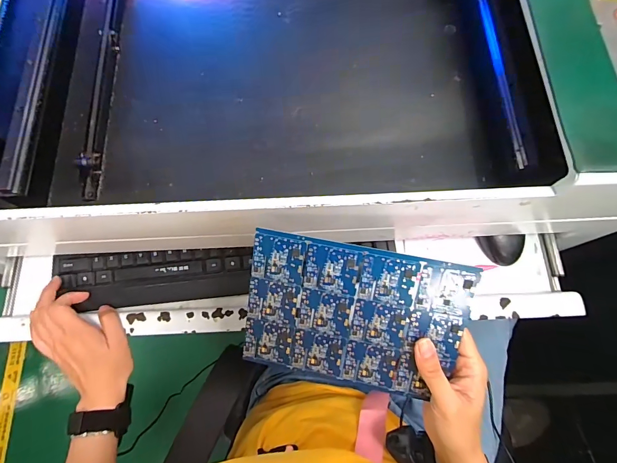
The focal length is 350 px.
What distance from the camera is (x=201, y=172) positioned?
39.1 centimetres

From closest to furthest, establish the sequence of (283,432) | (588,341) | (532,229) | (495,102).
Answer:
1. (495,102)
2. (283,432)
3. (532,229)
4. (588,341)

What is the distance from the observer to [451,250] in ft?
1.537

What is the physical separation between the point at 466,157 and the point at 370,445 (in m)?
0.342

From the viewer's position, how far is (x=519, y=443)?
0.802m

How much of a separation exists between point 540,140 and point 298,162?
24.4 centimetres

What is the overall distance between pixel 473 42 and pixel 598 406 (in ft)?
2.287

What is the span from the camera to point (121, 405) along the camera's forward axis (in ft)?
1.330

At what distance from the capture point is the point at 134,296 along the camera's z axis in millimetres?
442

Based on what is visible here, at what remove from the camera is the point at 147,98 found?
424 millimetres

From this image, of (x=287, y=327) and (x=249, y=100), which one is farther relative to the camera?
(x=249, y=100)

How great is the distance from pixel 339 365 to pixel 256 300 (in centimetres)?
9.9

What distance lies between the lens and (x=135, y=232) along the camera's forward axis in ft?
1.457

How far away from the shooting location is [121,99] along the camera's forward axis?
1.375ft

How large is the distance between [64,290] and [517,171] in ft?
1.763

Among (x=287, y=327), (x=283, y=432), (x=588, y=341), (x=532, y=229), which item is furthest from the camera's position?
(x=588, y=341)

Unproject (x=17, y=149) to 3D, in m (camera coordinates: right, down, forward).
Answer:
(-0.300, -0.085, 0.359)

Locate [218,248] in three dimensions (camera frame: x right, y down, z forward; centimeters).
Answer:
(-11.7, 2.2, 45.0)

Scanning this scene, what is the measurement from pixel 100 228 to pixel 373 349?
36.9cm

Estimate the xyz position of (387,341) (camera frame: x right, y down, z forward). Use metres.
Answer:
(0.071, 0.099, 0.312)

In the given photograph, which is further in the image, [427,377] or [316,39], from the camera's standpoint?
[316,39]

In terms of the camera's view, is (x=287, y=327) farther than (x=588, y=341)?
No

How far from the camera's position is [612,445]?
638 mm
